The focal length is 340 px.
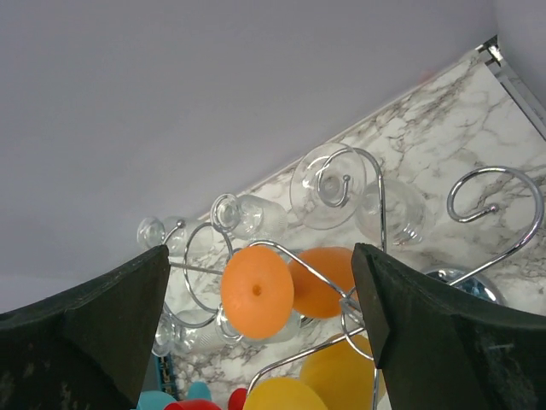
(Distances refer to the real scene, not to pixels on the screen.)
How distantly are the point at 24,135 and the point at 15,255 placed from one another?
0.451m

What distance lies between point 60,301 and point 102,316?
0.011m

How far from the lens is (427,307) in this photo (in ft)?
0.253

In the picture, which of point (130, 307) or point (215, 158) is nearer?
point (130, 307)

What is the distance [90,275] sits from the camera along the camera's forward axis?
1.009 meters

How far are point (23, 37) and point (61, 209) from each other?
1.311 feet

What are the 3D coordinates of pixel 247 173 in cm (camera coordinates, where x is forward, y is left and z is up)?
(74.1, 6.1, 7.4)

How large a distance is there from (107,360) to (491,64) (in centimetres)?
66.2

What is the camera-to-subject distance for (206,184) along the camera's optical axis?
2.424 feet

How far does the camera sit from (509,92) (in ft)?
1.687

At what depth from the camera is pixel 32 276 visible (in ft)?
3.011

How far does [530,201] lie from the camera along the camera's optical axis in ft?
1.514

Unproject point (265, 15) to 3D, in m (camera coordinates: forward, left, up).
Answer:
(0.434, 0.013, 0.250)

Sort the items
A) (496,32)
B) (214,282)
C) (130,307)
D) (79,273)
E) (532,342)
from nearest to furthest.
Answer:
(532,342) < (130,307) < (496,32) < (214,282) < (79,273)

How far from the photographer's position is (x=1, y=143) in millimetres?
508

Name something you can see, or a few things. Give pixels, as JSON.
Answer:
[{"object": "clear glass", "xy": [329, 186]}]

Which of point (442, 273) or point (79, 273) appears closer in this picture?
point (442, 273)

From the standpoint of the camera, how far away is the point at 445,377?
0.228 ft
